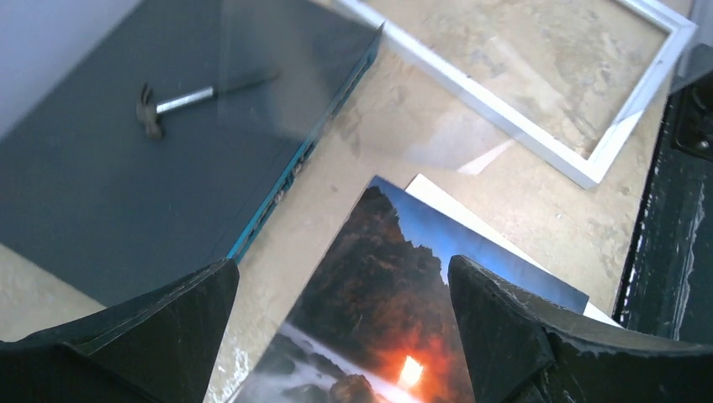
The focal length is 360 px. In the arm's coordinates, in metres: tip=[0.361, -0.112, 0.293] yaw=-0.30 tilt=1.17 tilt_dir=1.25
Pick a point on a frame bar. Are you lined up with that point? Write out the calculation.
Frame bar: pixel (585, 170)
Spot straight below the gripper: (345, 309)
Offset right in the image ≈ 0.306 m
Offset up in the image ≈ 0.171 m
Image right, in the arm's axes = (cos(yaw), sin(yaw)) = (cos(-0.30), sin(-0.30)) = (0.955, -0.296)
Image up, in the arm's axes = (-sin(yaw), cos(yaw)) = (0.296, 0.955)
Move = offset right * image right + offset up * image up = 0.306 * (0.955, -0.296) + 0.171 * (0.296, 0.955) = (0.343, 0.073) m
Goal = tip + move = (0.361, -0.112) + (0.343, 0.073) = (0.704, -0.039) m
Length of the move = sqrt(0.343^2 + 0.073^2) = 0.351 m
Lined up (within 0.02 m)? 0.351 >= 0.02, so no
